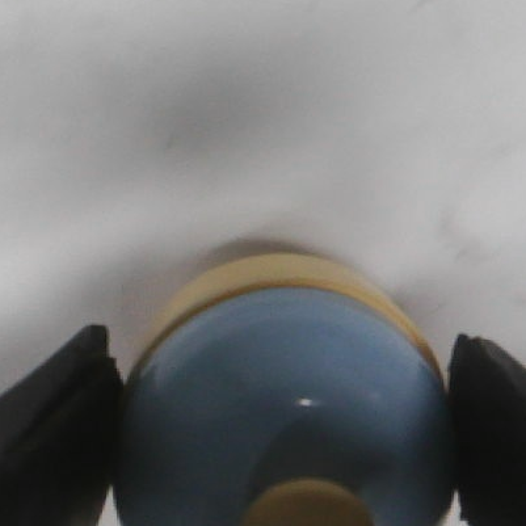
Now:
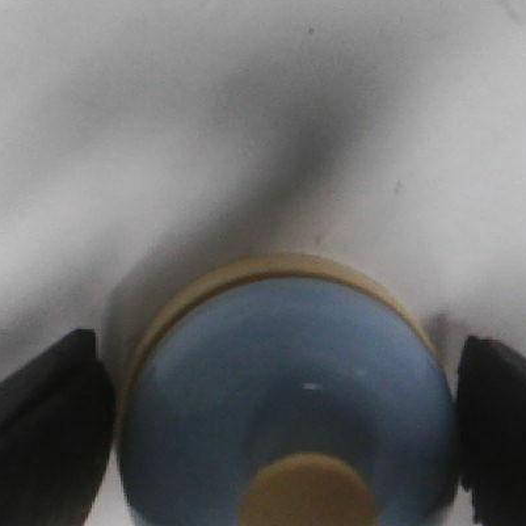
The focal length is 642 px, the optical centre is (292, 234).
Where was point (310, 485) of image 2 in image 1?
moved
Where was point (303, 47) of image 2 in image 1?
out of view
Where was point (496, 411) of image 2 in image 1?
on the gripper
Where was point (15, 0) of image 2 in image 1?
out of view
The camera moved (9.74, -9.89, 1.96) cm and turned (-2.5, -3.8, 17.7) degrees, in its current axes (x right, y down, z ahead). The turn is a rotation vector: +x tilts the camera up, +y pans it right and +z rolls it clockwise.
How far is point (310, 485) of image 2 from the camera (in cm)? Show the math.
Match in image 1: it moved, so can't triangulate
Depth by eye ≈ 8.9 cm
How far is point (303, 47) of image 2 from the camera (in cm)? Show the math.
Match in image 1: out of view, so can't triangulate
Depth by eye ≈ 12.5 cm
